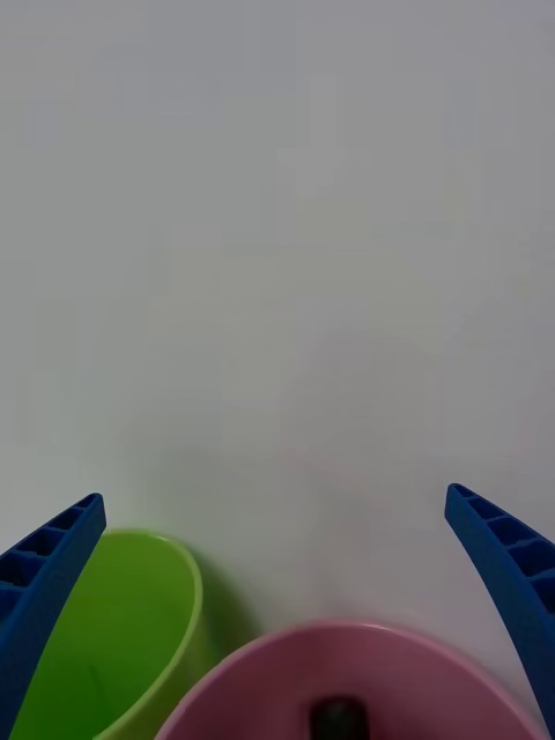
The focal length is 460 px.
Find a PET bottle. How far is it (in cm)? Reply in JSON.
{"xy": [340, 719], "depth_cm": 23.6}
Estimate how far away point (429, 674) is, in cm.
21.3
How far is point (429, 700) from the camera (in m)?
0.217
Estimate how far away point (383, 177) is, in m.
0.174
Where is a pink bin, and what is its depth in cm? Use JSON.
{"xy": [347, 639], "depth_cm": 23.0}
